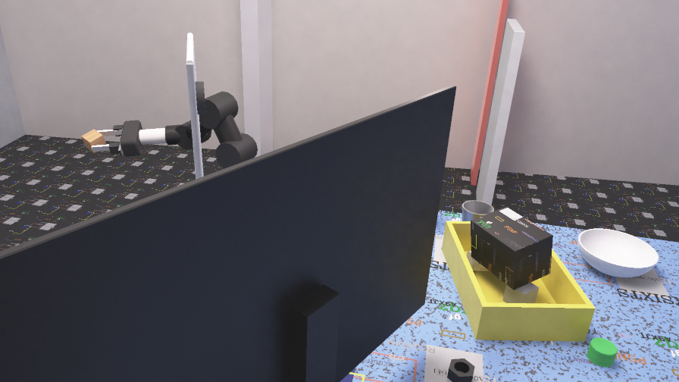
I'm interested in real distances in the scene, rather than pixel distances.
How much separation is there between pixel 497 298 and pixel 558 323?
5.53 inches

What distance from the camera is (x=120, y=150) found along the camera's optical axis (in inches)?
55.44

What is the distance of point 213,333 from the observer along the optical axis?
485 mm

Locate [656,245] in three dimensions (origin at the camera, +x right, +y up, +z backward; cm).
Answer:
(76.6, -13.1, -127.5)

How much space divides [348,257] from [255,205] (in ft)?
0.64

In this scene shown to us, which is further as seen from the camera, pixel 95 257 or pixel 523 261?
pixel 523 261

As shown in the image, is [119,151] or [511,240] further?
[119,151]

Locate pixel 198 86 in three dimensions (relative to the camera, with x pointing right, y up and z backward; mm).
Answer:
(-260, 194, -976)

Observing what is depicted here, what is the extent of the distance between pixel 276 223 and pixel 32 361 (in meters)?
0.23

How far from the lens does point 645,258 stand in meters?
1.17

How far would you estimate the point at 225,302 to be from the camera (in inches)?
19.09

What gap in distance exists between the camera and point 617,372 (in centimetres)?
88.9

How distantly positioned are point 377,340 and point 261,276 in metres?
0.33

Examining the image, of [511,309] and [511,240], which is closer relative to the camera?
[511,309]

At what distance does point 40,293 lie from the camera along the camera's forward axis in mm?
340

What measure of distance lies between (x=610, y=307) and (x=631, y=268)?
10.3cm

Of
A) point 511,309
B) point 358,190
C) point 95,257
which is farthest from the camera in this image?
point 511,309

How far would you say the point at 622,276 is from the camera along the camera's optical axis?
3.647 ft

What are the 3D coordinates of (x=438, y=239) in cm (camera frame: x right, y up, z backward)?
(23.5, -11.4, -125.4)

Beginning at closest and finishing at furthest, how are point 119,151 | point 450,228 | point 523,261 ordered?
point 523,261
point 450,228
point 119,151

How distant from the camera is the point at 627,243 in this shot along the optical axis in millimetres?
1209

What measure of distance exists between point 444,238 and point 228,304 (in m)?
0.78

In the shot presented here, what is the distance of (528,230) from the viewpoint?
1.01 m
